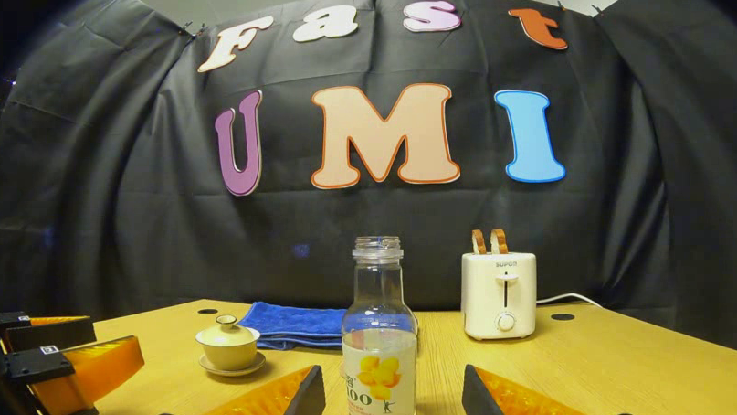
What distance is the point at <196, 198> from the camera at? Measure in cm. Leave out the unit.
77.5
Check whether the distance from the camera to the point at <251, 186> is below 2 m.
Yes
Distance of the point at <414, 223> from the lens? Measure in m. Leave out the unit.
0.700
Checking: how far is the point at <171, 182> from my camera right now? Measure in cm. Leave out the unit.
79.0
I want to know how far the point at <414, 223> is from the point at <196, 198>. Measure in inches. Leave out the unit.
25.3
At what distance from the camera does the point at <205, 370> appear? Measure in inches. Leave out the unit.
11.6
